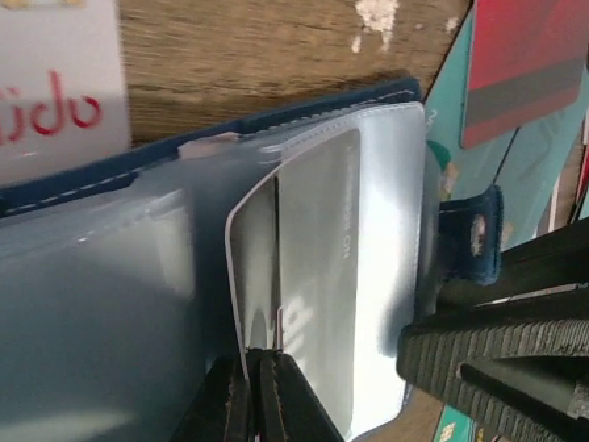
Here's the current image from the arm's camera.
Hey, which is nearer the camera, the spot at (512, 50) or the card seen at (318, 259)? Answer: the card seen at (318, 259)
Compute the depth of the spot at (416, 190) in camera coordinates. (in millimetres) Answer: 125 millimetres
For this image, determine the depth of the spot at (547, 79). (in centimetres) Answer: 18.6 centimetres
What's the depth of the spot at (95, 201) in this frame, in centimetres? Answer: 7.5 centimetres
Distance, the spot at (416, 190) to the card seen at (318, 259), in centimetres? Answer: 3.2 centimetres
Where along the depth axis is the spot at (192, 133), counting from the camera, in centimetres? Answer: 8.8 centimetres
